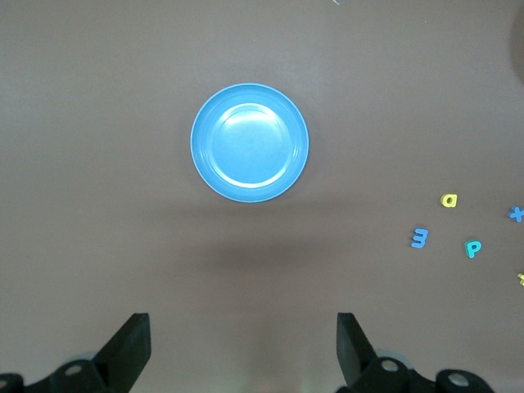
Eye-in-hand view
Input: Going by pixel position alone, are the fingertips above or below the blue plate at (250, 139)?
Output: Below
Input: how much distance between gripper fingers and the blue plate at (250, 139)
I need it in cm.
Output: About 41.7 centimetres
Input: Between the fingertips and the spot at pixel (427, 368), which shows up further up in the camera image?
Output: The fingertips
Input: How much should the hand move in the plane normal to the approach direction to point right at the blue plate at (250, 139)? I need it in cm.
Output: 1.5 centimetres to the left and 13.2 centimetres up
